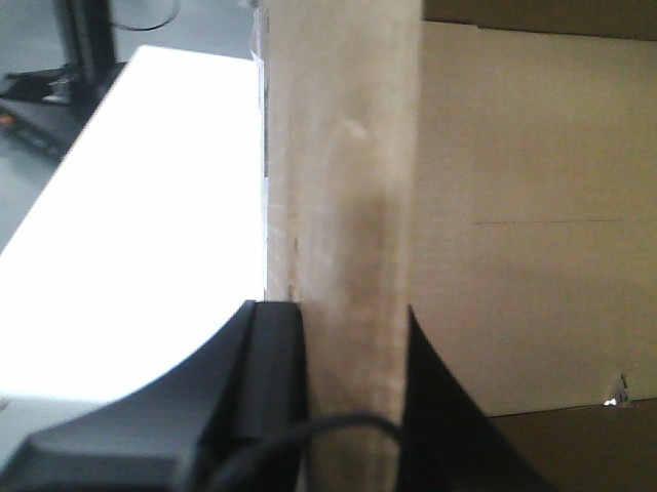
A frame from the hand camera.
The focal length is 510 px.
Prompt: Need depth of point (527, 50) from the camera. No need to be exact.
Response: Around 13 in.

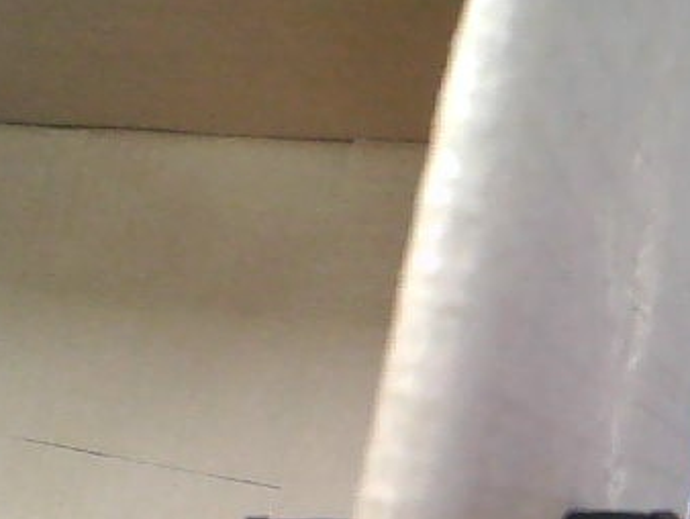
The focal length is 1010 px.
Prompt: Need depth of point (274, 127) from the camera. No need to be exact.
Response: Around 15 in.

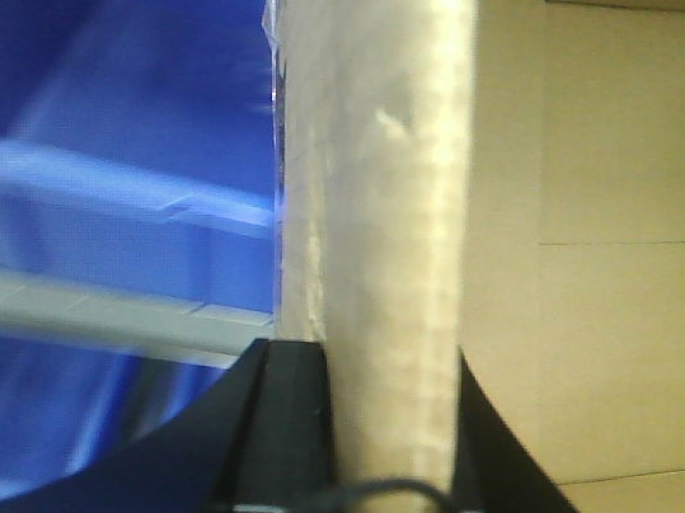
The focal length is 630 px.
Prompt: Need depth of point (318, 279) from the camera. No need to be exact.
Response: Around 4 in.

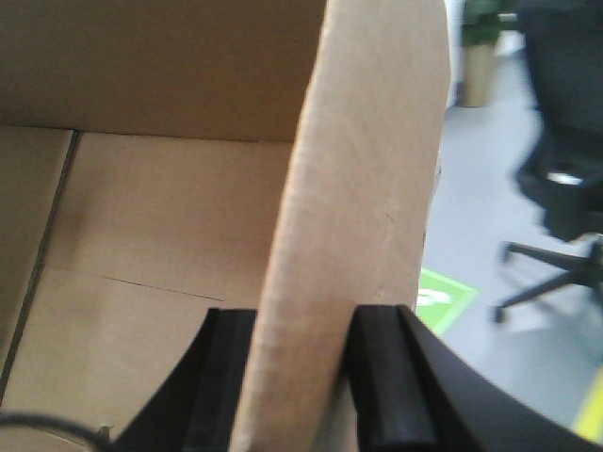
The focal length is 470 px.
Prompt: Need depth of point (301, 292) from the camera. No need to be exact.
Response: Around 3 in.

